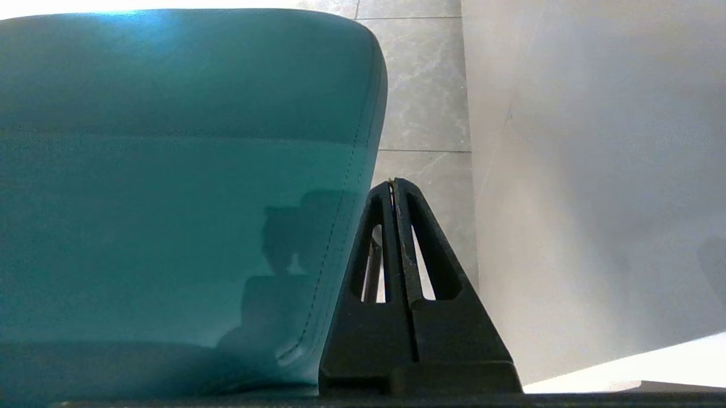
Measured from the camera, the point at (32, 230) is 21.7 cm away.
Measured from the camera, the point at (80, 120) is 25.8 cm away.
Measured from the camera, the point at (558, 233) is 34.1 cm away.
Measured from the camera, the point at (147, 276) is 19.4 cm away.
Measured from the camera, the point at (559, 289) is 33.2 cm away.
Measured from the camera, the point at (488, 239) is 69.5 cm away.
